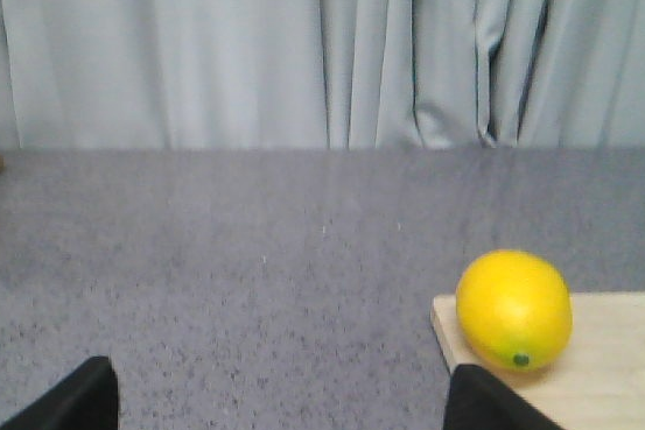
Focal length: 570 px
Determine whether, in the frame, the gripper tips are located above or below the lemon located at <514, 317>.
below

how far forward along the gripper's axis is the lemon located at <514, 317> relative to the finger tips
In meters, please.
0.187 meters

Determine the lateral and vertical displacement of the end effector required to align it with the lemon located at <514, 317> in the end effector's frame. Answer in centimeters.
right 13.0 centimeters, down 8.3 centimeters

